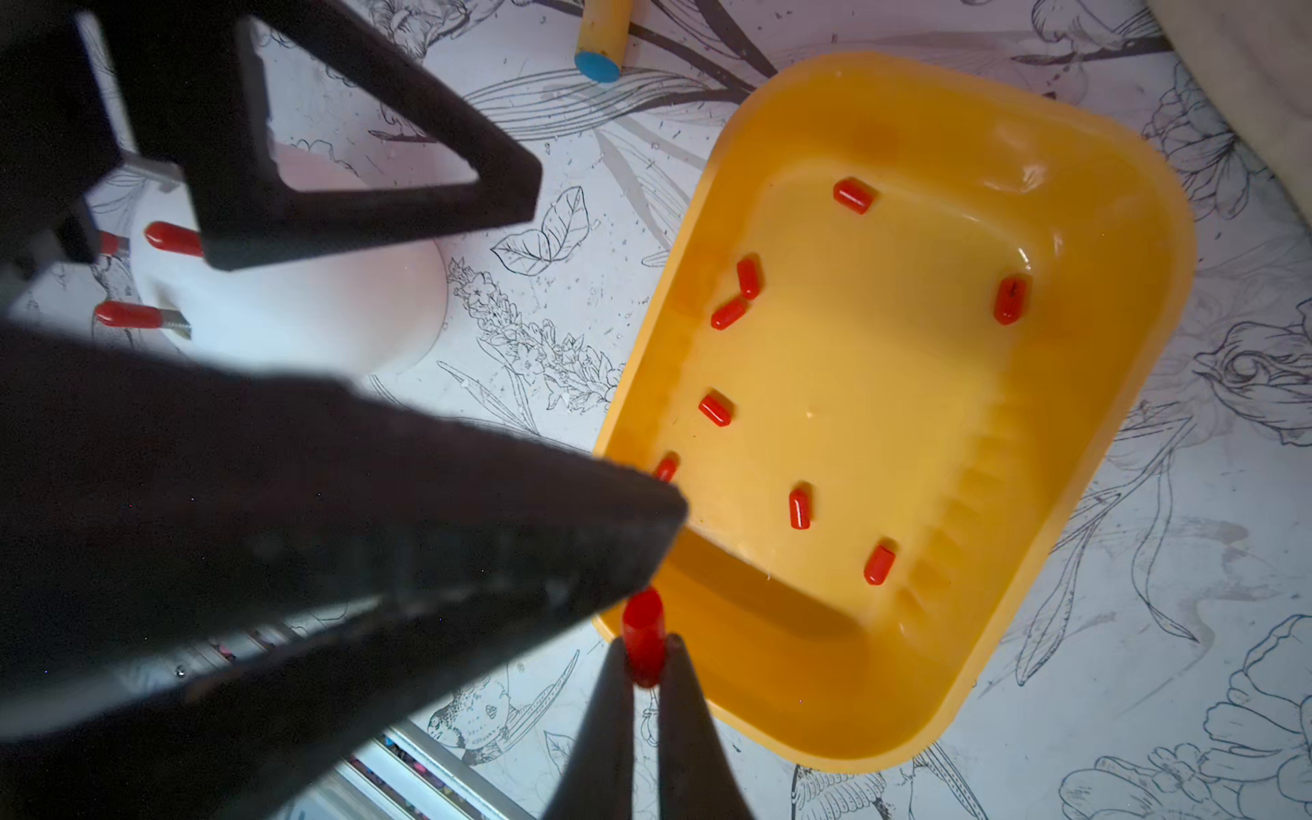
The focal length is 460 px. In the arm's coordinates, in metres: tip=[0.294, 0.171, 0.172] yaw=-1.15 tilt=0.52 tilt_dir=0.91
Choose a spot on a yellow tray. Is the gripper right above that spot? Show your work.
Yellow tray: at (945, 422)
Where the gripper would land: (723, 498)
Error right in the image ~ 0.106 m
Error up in the image ~ 0.040 m
Image right, in the arm's axes = (cos(yaw), sin(yaw)) = (cos(-1.15), sin(-1.15)) = (0.408, -0.913)
Image up, in the arm's axes = (-sin(yaw), cos(yaw)) = (0.913, 0.408)
Move = error right * image right + error up * image up = 0.106 * (0.408, -0.913) + 0.040 * (0.913, 0.408) = (0.080, -0.080) m
Goal = tip + move = (0.294, 0.171) + (0.080, -0.080) = (0.374, 0.091) m
Length of the move = sqrt(0.080**2 + (-0.080)**2) = 0.113 m
Lined up (within 0.02 m)? 0.113 >= 0.02, so no
